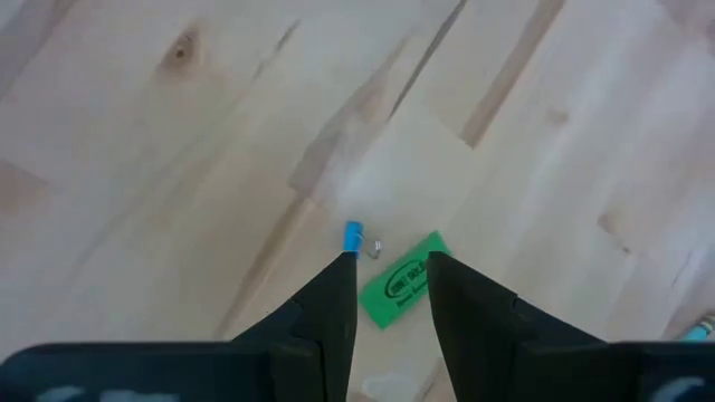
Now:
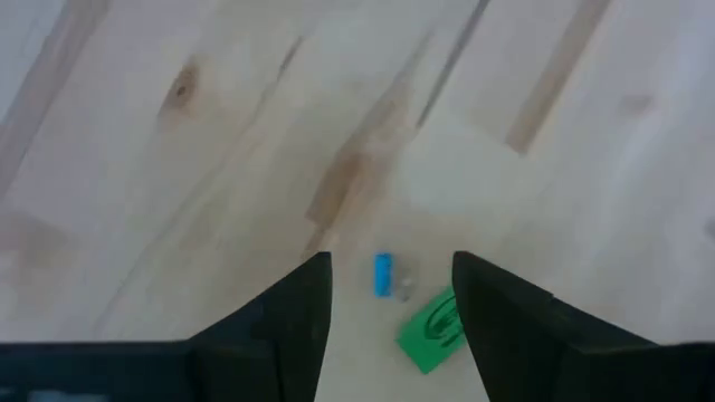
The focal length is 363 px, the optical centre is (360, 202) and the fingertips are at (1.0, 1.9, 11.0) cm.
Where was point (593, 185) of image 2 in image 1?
[522, 181]
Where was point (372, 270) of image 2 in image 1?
[342, 233]
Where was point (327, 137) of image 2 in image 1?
[312, 116]
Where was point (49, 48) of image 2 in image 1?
out of view
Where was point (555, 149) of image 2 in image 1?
[497, 147]
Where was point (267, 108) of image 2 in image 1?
[260, 82]
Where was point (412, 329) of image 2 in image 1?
[374, 289]
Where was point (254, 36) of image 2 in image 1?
[253, 14]
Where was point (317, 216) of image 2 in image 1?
[298, 184]
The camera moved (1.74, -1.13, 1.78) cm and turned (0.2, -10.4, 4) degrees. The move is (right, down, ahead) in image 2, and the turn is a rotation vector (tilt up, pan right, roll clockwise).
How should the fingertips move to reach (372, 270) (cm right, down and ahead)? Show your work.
In image 1: (342, 233)
Lens distortion: small
Corrected for the turn = (342, 233) rotated by (-0.2, 10.4, -4) degrees = (410, 233)
Disparity in x = 410 - 372 = 38 px
Pixels from centre = 410 - 360 = 50 px
Depth = (focal length * move right - pixels from centre * move ahead) / disparity = (363 * 1.74 - 50 * 1.78) / 38 = (631.62 - 89) / 38 = 542.62 / 38 = 14.3 cm
Right of the camera = (x - centre x) * depth / focal length = (372 - 360) * 14.3 / 363 = 0.5 cm
Down from the camera = (y - centre y) * depth / focal length = (270 - 202) * 14.3 / 363 = 2.7 cm
From the fingertips = (right, down, depth) - fingertips = (0.5, 2.7, 14.3) - (1.0, 1.9, 11.0) = (-0.5, 0.8, 3.3) cm
Would closing now pinch that exact spot? no
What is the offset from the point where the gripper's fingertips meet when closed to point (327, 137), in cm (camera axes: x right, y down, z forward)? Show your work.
In image 1: (312, 116)
Lens distortion: small
Corrected for the turn = (312, 116) rotated by (-0.2, 10.4, -4) degrees = (372, 119)
Disparity in x = 372 - 327 = 45 px
Pixels from centre = 372 - 360 = 12 px
Depth = (focal length * move right - pixels from centre * move ahead) / disparity = (363 * 1.74 - 12 * 1.78) / 45 = (631.62 - 21.36) / 45 = 610.26 / 45 = 13.6 cm
Right of the camera = (x - centre x) * depth / focal length = (327 - 360) * 13.6 / 363 = -1.2 cm
Down from the camera = (y - centre y) * depth / focal length = (137 - 202) * 13.6 / 363 = -2.4 cm
From the fingertips = (right, down, depth) - fingertips = (-1.2, -2.4, 13.6) - (1.0, 1.9, 11.0) = (-2.2, -4.3, 2.6) cm
Would closing now pinch that exact spot? no
